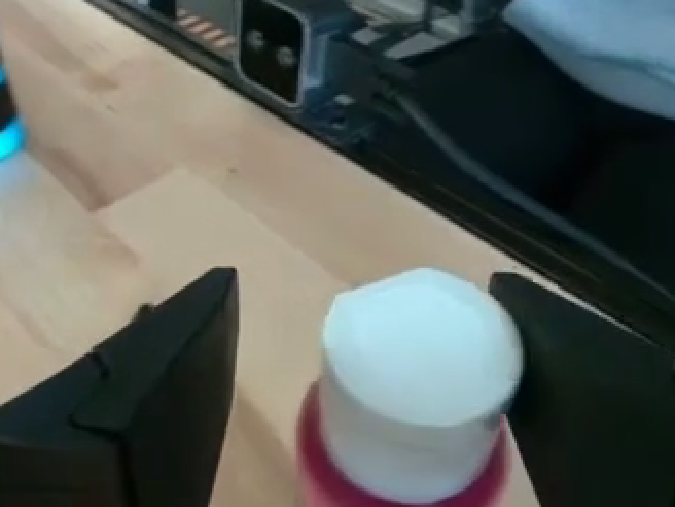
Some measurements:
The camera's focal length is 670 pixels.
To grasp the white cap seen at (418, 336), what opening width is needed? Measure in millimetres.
About 23 millimetres

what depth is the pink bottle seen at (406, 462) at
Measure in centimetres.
About 8.6 centimetres

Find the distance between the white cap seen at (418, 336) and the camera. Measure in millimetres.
About 88 millimetres

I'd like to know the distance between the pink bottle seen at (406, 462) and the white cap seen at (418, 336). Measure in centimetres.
About 1.6 centimetres

